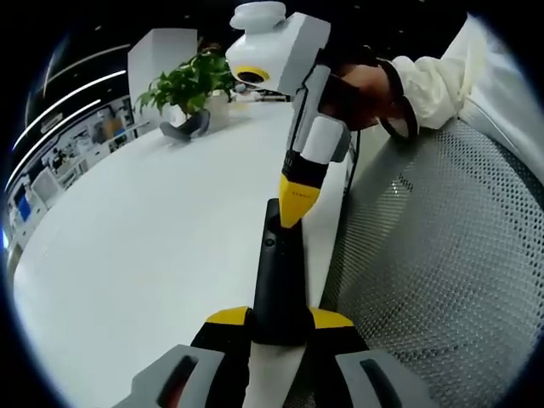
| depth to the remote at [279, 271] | 14 cm |
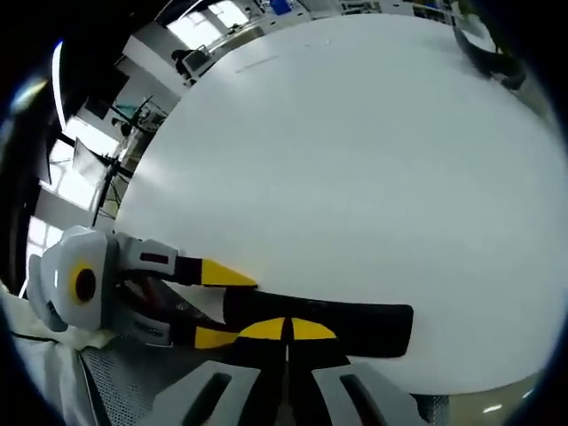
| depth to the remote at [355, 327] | 11 cm |
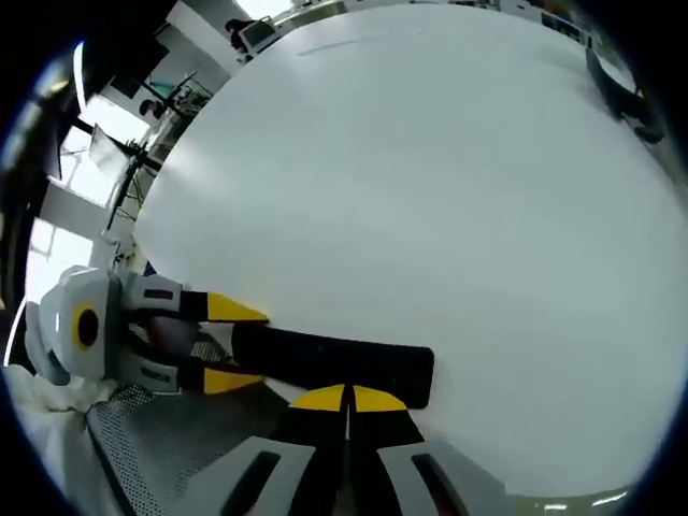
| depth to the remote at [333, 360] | 13 cm |
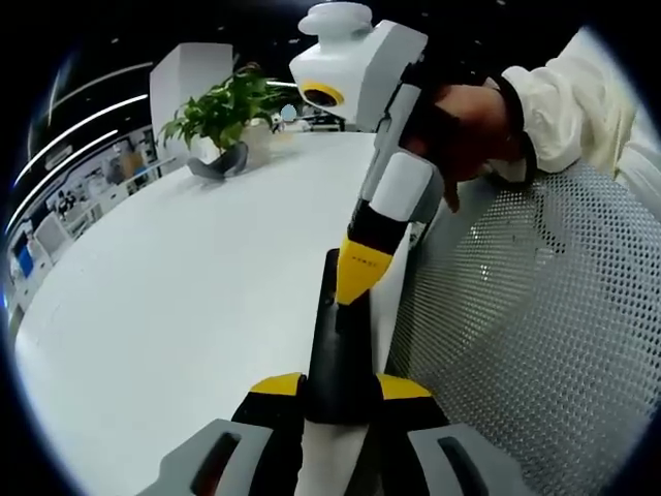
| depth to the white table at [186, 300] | 17 cm |
